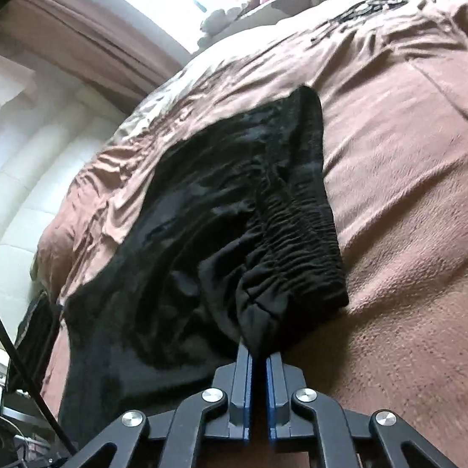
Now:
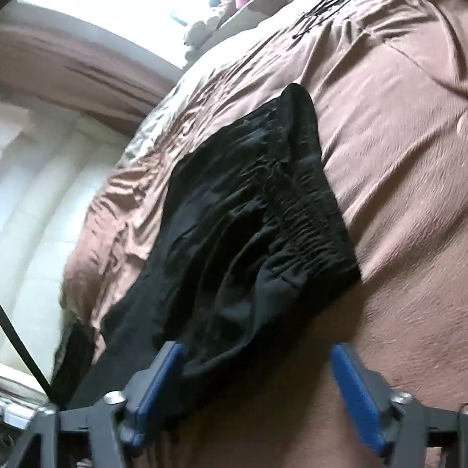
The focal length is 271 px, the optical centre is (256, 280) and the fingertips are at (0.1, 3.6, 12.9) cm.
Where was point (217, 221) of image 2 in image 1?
[198, 217]
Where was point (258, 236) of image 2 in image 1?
[237, 242]
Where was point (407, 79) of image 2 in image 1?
[427, 103]
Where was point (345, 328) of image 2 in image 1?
[325, 361]
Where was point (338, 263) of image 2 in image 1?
[323, 286]
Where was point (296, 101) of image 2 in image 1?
[304, 104]
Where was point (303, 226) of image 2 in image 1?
[288, 236]
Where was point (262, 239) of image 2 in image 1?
[241, 246]
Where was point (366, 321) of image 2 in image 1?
[349, 359]
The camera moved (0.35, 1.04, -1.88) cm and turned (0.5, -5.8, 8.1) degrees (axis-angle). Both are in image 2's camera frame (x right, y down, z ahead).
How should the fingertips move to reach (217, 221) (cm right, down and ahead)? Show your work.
Same point in image 1: (198, 217)
Lens distortion: small
Without the rotation = (198, 217) rotated by (-0.5, 5.8, -8.1) degrees = (218, 227)
Shift in y = 227 - 221 = 6 px, too small to triangulate
Depth by eye: about 24.9 cm
Right of the camera = (x - centre x) * depth / focal length = (217 - 256) * 24.9 / 271 = -3.6 cm
Down from the camera = (y - centre y) * depth / focal length = (221 - 280) * 24.9 / 271 = -5.4 cm
Offset = (right, down, depth) - fingertips = (-3.6, -5.4, 24.9) - (0.1, 3.6, 12.9) = (-3.7, -9.0, 12.0) cm
If I closed now, would that point be between the fingertips? no
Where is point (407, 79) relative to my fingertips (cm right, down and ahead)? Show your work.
Same point in image 1: (427, 103)
Lens distortion: too large to triangulate
Depth by eye: about 17.0 cm
Right of the camera: about 14.1 cm
Down from the camera: about -18.8 cm
Offset = (right, down, depth) - fingertips = (14.1, -18.8, 17.0) - (0.1, 3.6, 12.9) = (14.0, -22.4, 4.1) cm
If I closed now, would that point be between the fingertips? no
